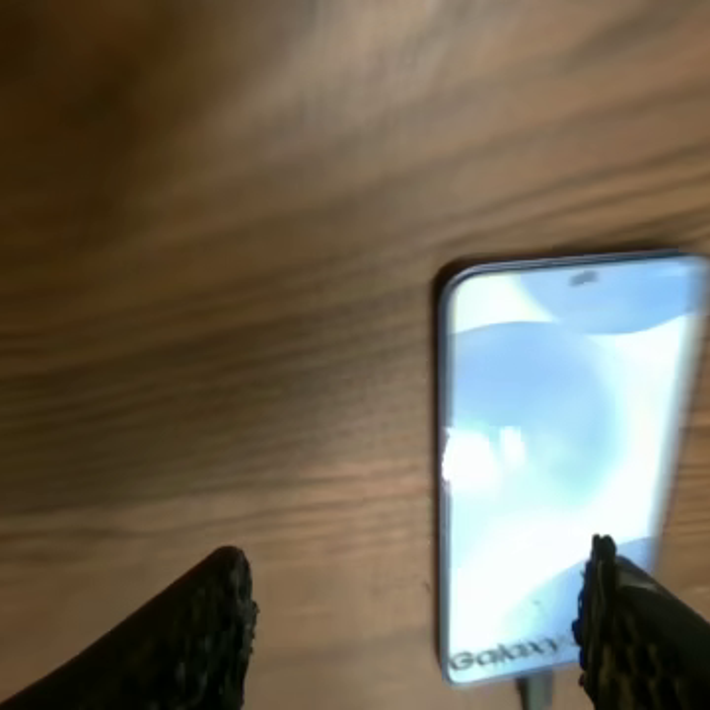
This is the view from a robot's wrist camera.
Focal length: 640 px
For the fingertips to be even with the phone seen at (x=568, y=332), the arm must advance 9 centimetres.
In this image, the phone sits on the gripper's right.
